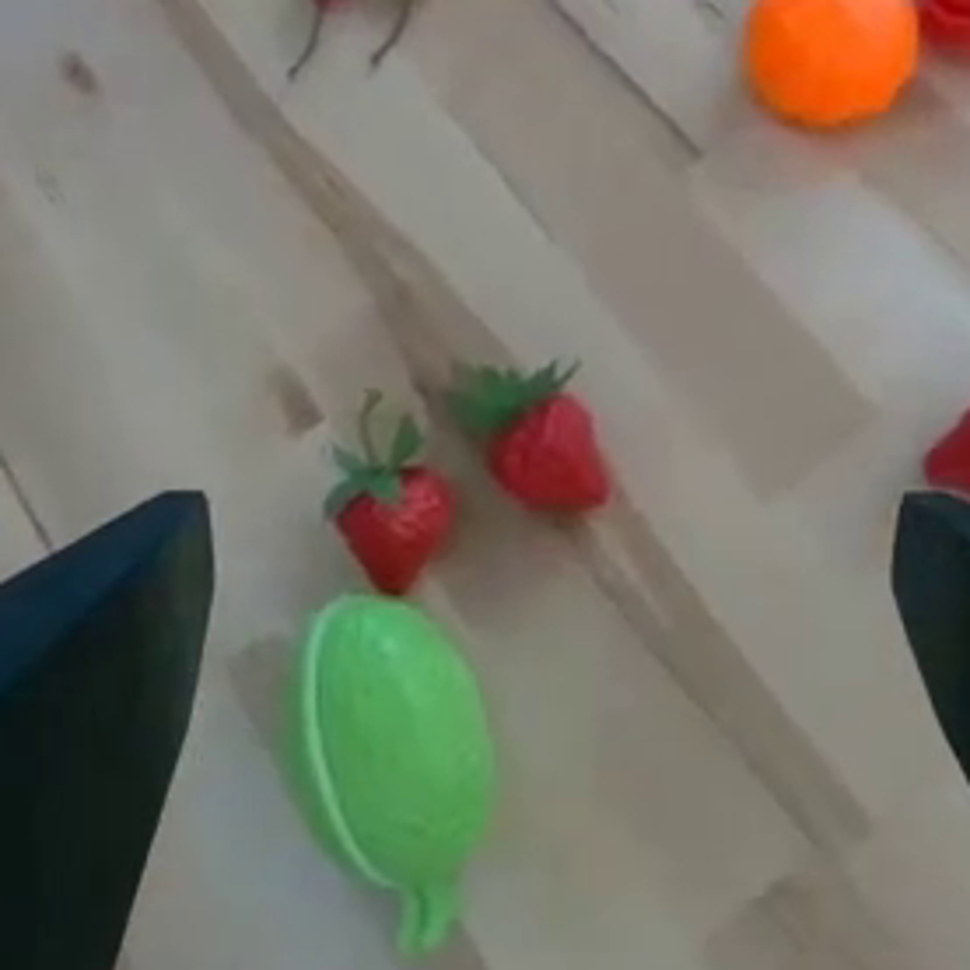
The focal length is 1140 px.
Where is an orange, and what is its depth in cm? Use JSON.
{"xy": [828, 50], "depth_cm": 33.7}
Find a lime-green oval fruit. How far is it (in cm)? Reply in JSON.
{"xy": [393, 758], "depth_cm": 26.6}
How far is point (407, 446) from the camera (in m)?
0.331
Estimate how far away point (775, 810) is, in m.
0.294
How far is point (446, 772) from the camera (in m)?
0.269
